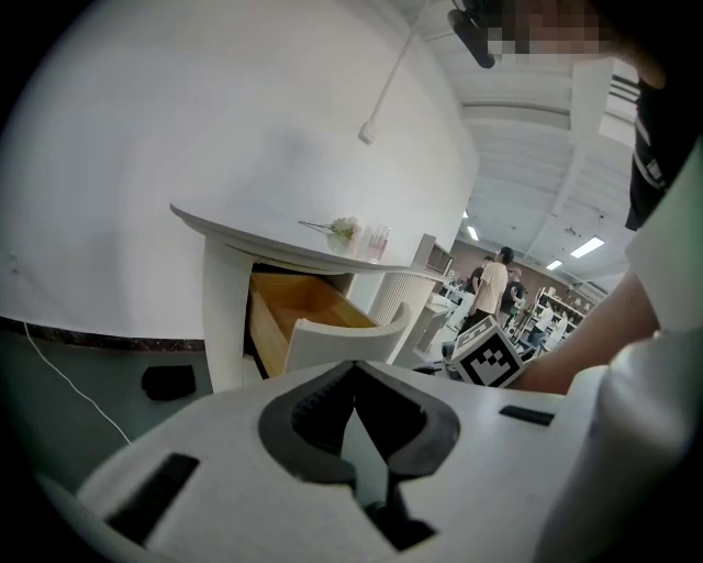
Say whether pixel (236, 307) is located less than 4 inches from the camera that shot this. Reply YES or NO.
NO
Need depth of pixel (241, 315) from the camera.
271 millimeters
